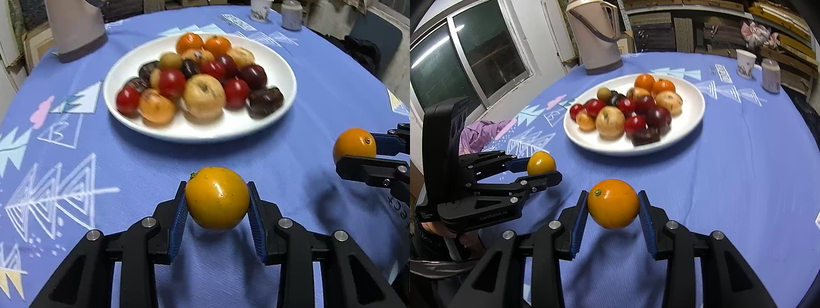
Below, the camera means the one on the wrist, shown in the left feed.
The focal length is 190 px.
the yellow-orange fruit at (217,197)_width - 1.4 inches
the small jar at (291,14) distance from the yellow-orange fruit at (217,197) - 22.5 inches
